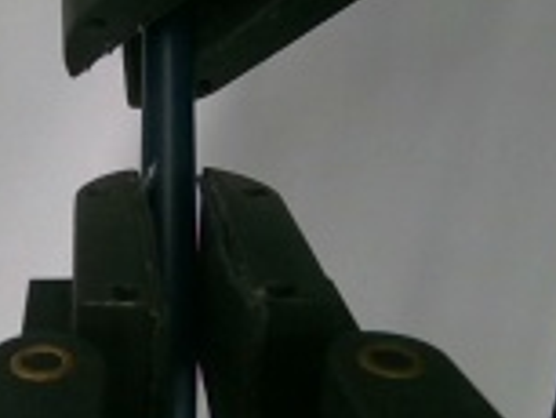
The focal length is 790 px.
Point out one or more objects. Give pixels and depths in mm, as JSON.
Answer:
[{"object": "thin dark pen", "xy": [168, 121], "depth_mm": 94}]

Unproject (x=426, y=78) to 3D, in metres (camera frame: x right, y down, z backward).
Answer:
(0.037, -0.034, -0.220)

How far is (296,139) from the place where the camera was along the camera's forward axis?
208mm

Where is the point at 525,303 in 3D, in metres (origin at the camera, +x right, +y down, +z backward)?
(0.060, 0.024, -0.219)

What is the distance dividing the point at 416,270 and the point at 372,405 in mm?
145

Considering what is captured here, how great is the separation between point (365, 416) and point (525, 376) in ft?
0.521

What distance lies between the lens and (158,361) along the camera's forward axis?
3.05 inches

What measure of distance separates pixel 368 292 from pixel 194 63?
0.122m

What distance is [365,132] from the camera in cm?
21.3

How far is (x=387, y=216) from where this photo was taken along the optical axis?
212mm

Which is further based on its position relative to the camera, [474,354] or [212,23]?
[474,354]

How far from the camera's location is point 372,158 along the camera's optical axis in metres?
0.213

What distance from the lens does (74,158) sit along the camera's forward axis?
0.191 metres

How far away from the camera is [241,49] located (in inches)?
3.80

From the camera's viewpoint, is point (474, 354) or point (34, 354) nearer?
point (34, 354)

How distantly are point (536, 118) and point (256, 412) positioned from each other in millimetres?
168

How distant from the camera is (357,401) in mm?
70

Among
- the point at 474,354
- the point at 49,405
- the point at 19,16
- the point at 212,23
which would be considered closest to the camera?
the point at 49,405
